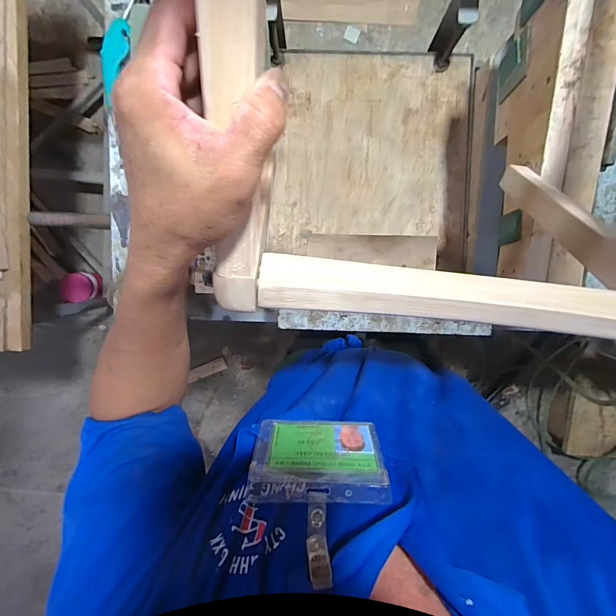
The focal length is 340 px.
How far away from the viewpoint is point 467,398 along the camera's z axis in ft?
1.371

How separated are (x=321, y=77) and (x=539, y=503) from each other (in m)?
1.185

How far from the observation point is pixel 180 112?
17.7 centimetres

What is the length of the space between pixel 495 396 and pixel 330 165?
114.9cm

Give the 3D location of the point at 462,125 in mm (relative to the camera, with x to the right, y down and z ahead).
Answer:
(474, -558, 1052)

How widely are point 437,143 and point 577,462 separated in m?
1.460

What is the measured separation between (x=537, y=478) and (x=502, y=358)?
4.201ft

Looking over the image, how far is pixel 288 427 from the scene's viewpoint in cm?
30.2

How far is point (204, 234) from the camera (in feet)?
0.671

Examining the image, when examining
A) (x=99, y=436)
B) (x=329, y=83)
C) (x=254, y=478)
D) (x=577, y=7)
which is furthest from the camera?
(x=329, y=83)

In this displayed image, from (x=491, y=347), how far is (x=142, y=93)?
59.55 inches

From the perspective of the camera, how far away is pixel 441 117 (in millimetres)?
1063

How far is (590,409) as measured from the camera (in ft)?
4.344

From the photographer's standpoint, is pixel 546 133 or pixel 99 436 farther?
pixel 546 133

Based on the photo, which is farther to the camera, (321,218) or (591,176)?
(321,218)

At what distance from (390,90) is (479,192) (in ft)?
1.382

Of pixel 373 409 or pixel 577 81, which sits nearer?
pixel 373 409

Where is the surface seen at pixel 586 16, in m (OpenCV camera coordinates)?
(0.424, -0.444, 0.523)

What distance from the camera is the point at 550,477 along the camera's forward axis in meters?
0.278

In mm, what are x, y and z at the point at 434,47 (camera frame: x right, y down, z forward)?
(391, -804, 1060)

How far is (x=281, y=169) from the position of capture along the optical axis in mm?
1068

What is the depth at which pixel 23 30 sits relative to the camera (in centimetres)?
66.3

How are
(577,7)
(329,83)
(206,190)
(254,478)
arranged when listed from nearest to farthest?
(206,190) → (254,478) → (577,7) → (329,83)
